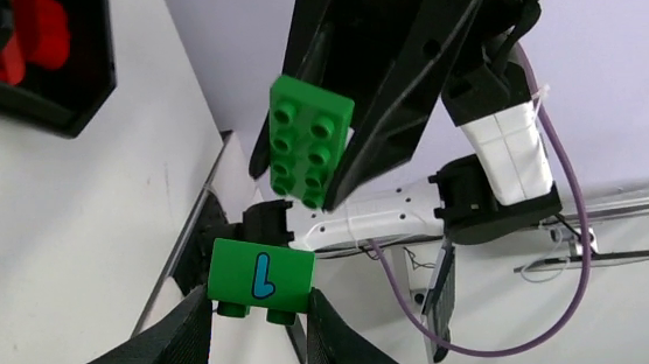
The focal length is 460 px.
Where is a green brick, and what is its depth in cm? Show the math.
Position in the image: (309, 117)
Edges: (270, 132), (339, 157)
Apparent size = sqrt((339 - 270)^2 + (157 - 132)^2) = 73 px
True size: about 2.9 cm
Distance from the camera = focal length * true size / apparent size = 460 * 2.9 / 73 = 18.3 cm
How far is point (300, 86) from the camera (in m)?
0.17
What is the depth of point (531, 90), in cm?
34.2
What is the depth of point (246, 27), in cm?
73.5
